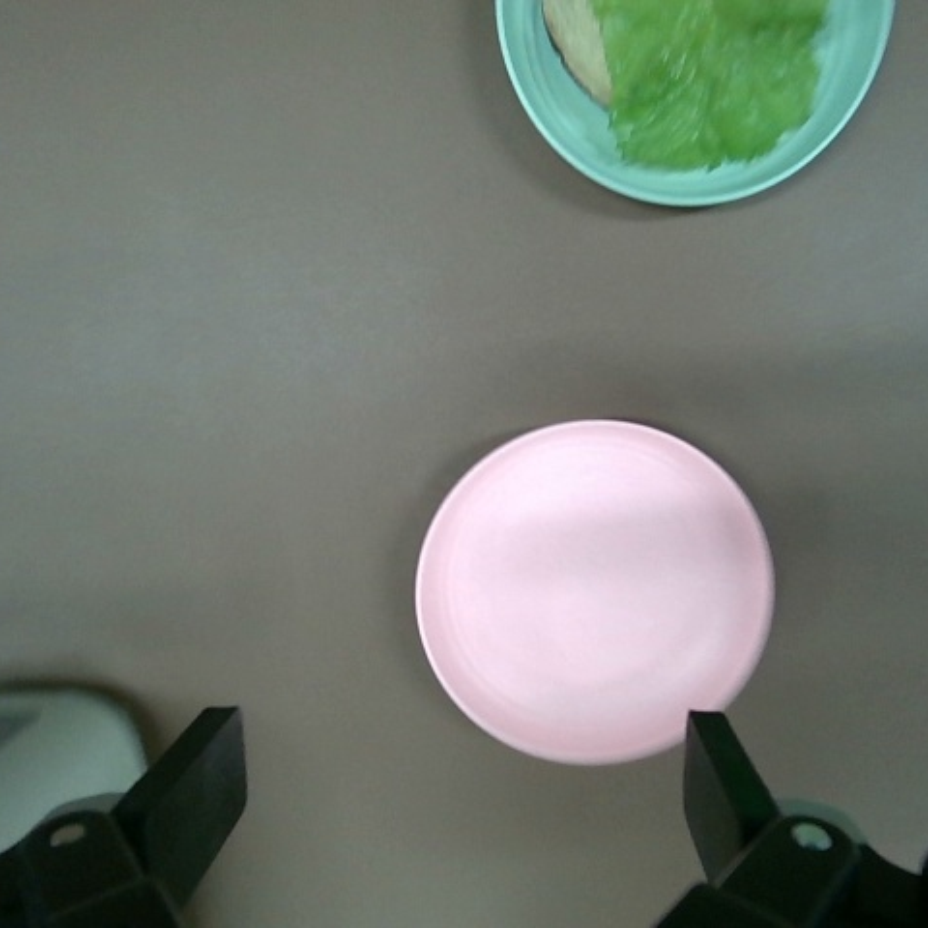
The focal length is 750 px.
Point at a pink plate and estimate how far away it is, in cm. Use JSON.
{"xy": [592, 590], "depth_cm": 44.3}
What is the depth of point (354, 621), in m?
0.451
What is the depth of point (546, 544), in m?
0.438
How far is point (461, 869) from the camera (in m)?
0.477
